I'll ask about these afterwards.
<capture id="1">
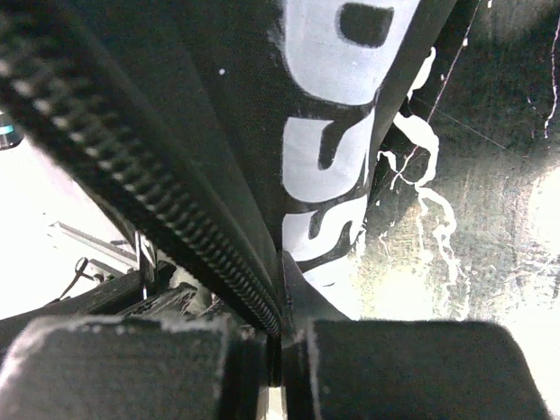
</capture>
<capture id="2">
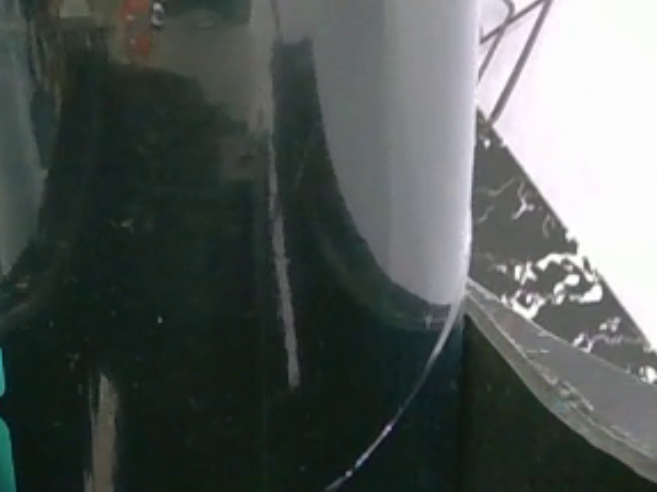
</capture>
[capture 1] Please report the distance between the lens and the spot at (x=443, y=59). 14.8 centimetres.
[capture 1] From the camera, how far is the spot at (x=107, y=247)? 53.2 centimetres.
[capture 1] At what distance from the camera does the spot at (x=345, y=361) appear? 3.5 centimetres.
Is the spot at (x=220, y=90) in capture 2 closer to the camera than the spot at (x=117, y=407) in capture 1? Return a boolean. False
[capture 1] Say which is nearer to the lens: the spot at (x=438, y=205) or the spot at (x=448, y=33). The spot at (x=448, y=33).
